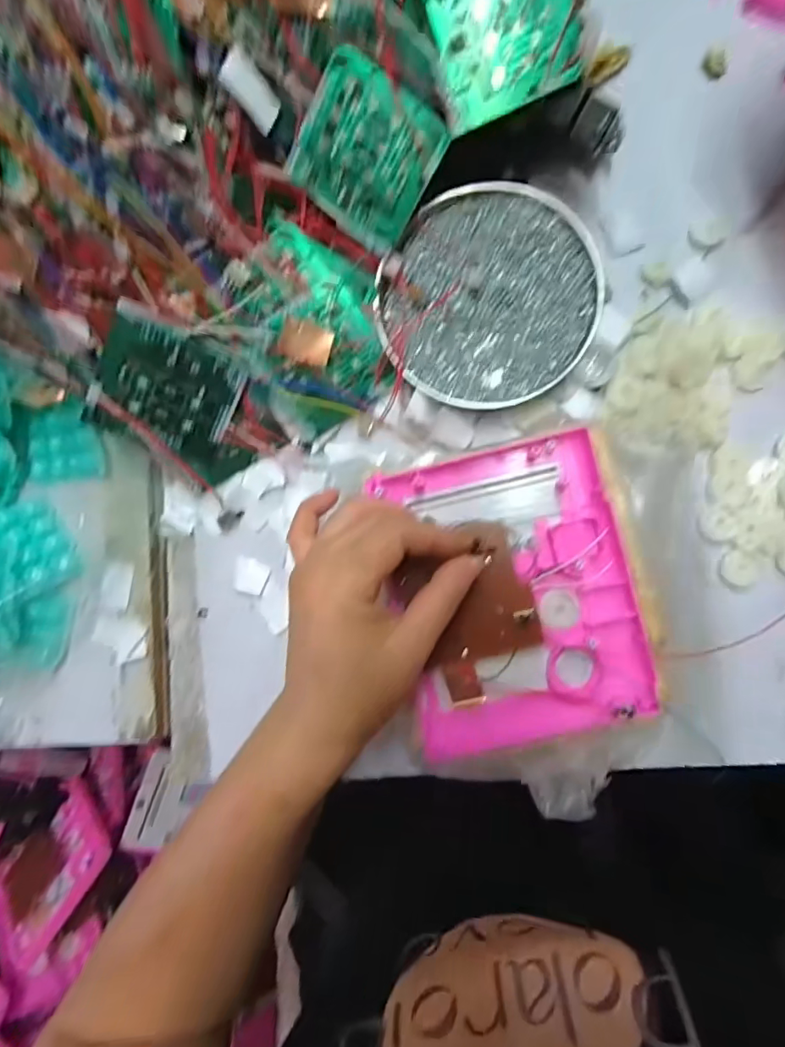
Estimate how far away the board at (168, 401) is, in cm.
30.0
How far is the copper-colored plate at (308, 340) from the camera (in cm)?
30.4
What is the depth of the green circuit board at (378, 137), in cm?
28.1
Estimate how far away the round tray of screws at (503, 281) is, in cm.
31.2
